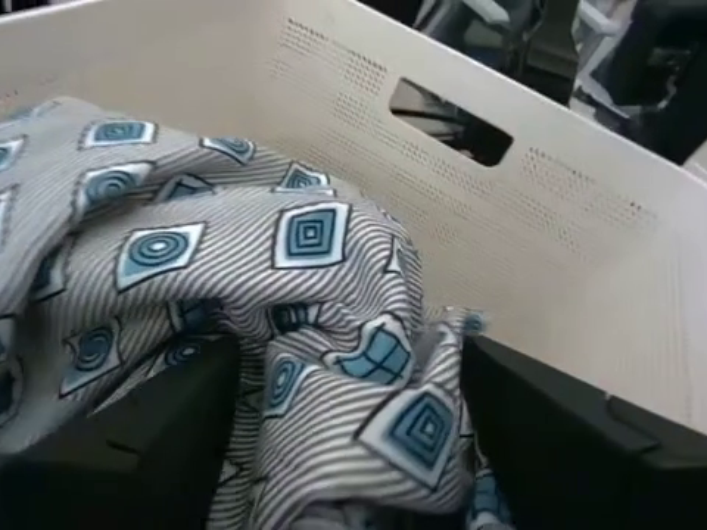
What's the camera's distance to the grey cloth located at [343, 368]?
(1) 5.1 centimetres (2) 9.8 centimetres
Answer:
(2) 9.8 centimetres
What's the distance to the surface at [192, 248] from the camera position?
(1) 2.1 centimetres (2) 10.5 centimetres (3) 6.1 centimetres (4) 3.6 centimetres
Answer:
(2) 10.5 centimetres
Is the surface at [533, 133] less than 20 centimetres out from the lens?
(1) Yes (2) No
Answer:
(2) No
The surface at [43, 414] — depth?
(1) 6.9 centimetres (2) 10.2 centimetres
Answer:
(2) 10.2 centimetres
